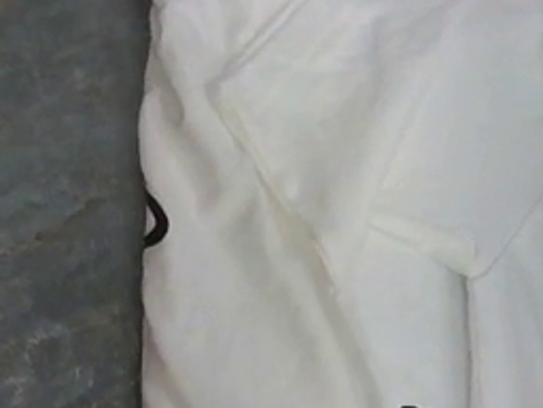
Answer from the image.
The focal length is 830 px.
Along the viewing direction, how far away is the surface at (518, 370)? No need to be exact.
Maybe 43 cm.
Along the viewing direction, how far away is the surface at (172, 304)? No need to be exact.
Maybe 39 cm.
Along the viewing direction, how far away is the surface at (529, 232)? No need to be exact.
Maybe 45 cm.
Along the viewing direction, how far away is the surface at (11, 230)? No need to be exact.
Maybe 40 cm.
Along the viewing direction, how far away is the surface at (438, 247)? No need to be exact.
Maybe 42 cm.
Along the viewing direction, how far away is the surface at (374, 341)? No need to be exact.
Maybe 39 cm.
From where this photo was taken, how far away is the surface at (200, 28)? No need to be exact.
It's 43 cm away.
